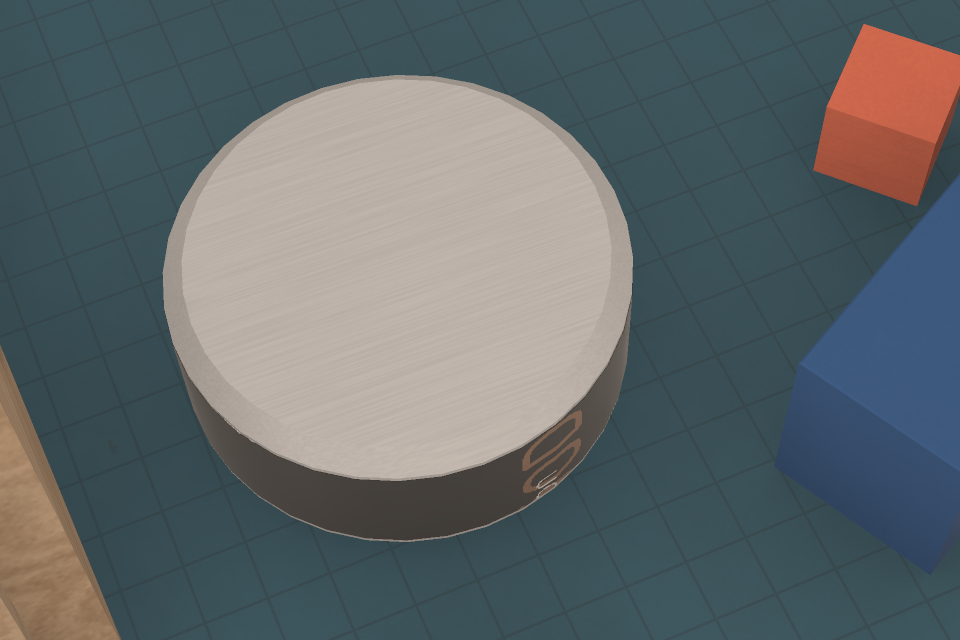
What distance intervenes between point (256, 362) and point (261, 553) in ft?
0.134

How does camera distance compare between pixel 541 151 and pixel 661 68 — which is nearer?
pixel 541 151

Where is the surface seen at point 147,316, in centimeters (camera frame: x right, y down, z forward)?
(-6.5, -0.1, 39.7)

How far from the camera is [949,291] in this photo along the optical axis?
1.142ft

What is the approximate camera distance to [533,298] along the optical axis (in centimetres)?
35.7

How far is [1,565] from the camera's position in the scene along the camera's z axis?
0.996ft

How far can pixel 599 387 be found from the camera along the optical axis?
35.8cm

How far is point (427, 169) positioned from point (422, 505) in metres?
0.062

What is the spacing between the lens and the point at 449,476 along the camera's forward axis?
0.346 m

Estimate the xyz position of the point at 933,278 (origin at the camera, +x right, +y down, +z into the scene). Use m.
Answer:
(0.078, -0.007, 0.349)

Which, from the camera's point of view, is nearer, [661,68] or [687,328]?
[687,328]

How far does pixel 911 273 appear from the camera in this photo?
1.148 ft

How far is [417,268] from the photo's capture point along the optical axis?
0.360m

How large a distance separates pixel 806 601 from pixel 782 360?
0.049m

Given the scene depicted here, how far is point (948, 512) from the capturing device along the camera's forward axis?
344mm

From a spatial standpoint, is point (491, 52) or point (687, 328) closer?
point (687, 328)
